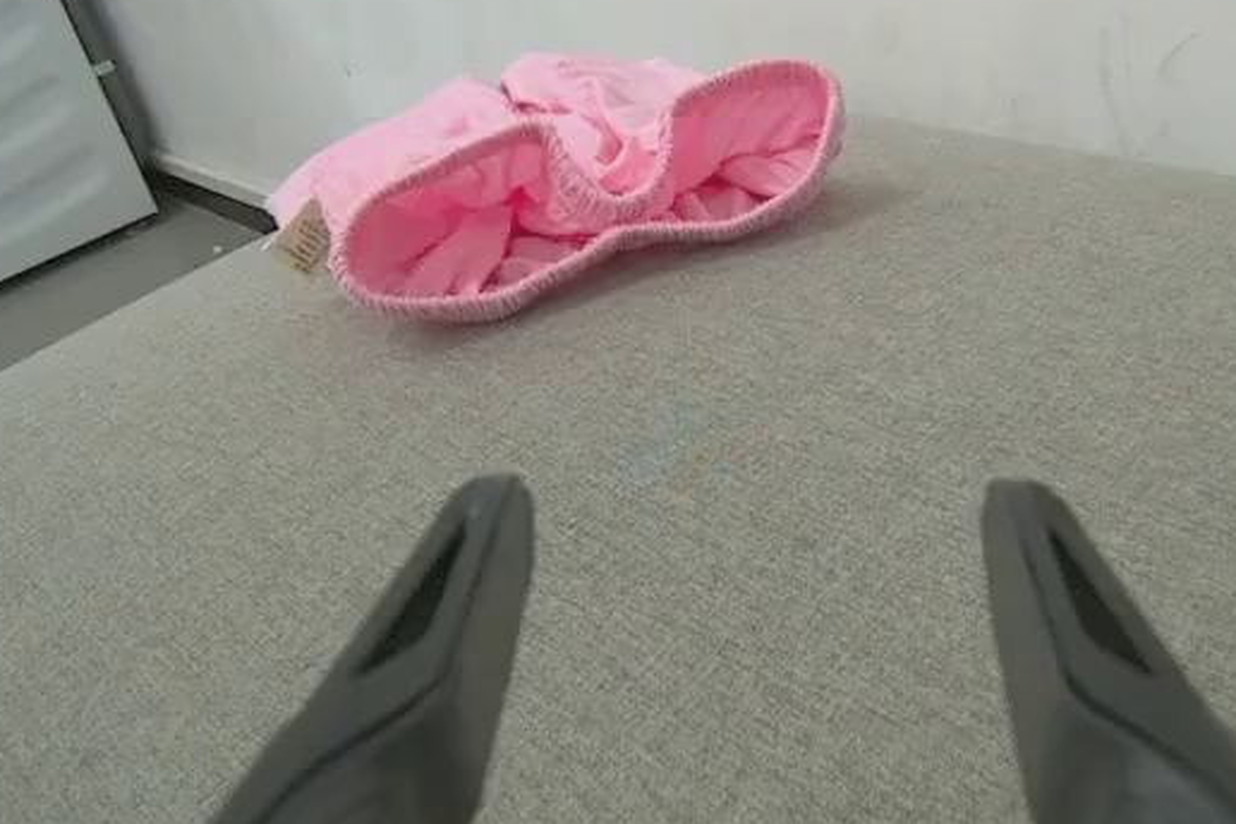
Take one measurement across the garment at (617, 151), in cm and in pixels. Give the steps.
Physical size: about 18.2 cm
Edges: (333, 247), (832, 79)
Apparent size = sqrt((832 - 333)^2 + (247 - 79)^2) = 527 px
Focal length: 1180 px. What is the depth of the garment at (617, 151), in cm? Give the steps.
Depth = focal length * physical size / apparent size = 1180 * 18.2 / 527 = 40.8 cm
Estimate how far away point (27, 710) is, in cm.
30.0
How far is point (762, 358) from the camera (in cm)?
34.7
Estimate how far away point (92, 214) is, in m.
1.68
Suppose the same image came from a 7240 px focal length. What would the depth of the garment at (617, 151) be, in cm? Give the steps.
Depth = focal length * physical size / apparent size = 7240 * 18.2 / 527 = 250.0 cm
